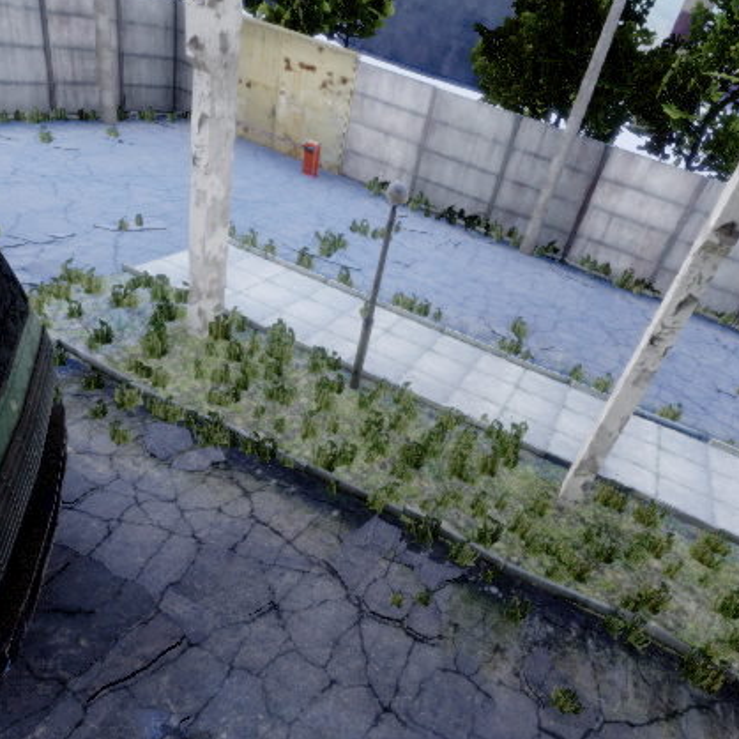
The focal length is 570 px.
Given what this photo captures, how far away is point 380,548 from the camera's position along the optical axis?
6.95 meters

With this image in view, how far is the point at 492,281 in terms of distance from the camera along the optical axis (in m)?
16.6

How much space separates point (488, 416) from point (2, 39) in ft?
59.2

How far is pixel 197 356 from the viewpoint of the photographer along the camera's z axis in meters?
9.91

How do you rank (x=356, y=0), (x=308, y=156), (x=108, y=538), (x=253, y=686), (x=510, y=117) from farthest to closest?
(x=356, y=0) > (x=308, y=156) > (x=510, y=117) > (x=108, y=538) > (x=253, y=686)

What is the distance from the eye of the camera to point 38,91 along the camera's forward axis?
19.7 metres

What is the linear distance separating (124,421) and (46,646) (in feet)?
11.5

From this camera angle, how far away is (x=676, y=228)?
18.3m

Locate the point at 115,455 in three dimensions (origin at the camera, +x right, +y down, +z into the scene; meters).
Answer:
(-3.27, 1.16, 7.48)

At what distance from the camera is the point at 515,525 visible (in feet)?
24.9

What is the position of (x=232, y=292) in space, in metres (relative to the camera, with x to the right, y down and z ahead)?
(-2.80, -1.50, 12.27)

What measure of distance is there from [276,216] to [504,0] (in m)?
72.7

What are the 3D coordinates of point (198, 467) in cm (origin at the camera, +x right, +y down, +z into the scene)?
(-223, 133, 751)

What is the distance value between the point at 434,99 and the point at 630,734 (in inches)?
774

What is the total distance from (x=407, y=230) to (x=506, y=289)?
13.9 ft

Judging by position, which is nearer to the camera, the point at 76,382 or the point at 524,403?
the point at 76,382

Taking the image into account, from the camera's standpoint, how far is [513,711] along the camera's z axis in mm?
5364

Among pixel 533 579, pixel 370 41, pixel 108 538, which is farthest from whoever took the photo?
pixel 370 41

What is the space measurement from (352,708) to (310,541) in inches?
84.1

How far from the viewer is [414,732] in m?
5.01

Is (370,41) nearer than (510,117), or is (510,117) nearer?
(510,117)

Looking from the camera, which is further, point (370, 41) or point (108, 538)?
point (370, 41)

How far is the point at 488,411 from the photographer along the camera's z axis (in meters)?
10.4
